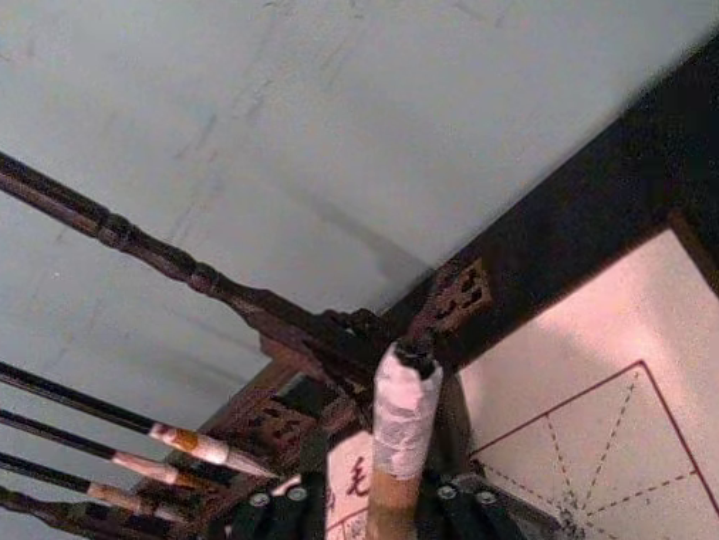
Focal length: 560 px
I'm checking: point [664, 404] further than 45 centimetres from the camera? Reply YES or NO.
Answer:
NO
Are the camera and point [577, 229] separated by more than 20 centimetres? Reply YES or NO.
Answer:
YES
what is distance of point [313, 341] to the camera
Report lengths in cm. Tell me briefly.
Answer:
It's 26 centimetres away.
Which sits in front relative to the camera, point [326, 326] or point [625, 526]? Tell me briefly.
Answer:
It's point [625, 526].
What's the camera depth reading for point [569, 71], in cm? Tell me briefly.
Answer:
Around 31 centimetres.
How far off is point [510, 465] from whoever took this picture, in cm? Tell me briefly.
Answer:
27 centimetres from the camera.
